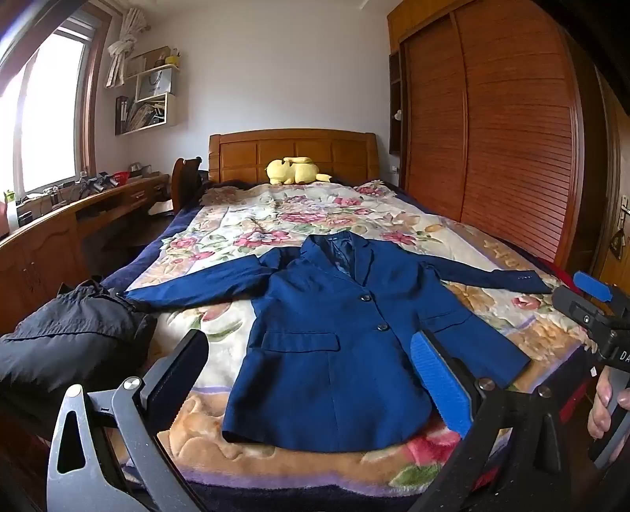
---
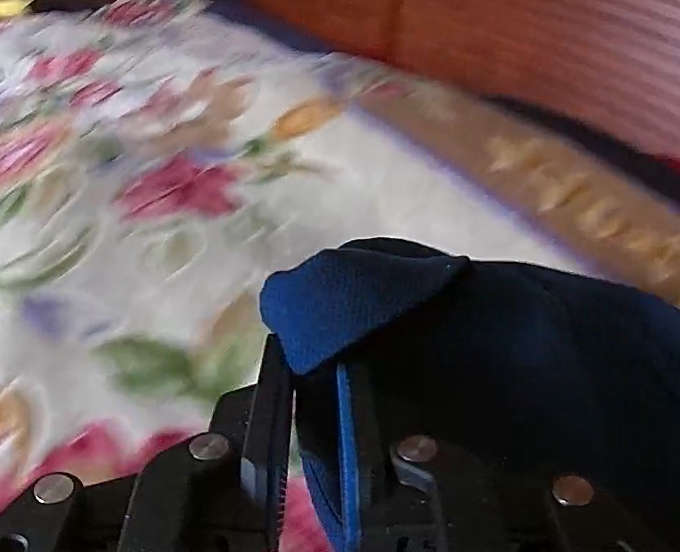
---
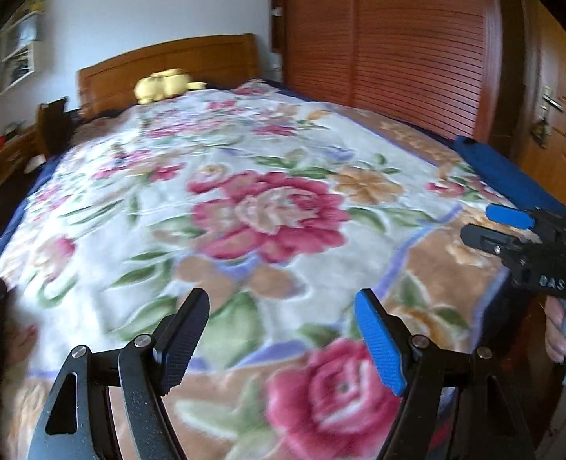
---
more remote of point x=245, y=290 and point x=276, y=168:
Point x=276, y=168
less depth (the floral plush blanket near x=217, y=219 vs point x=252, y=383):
Point x=252, y=383
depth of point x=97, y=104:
1.18 metres
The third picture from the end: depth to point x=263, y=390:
0.29 metres
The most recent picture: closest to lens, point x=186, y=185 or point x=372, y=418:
Point x=372, y=418
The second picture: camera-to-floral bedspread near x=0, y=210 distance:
0.50 metres
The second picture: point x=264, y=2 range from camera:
1.17 metres
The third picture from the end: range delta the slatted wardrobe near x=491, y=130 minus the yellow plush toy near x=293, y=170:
-0.89 metres
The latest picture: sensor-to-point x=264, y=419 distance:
0.15 metres
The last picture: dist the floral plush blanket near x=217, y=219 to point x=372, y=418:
0.35 metres
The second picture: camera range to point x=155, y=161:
0.57 metres
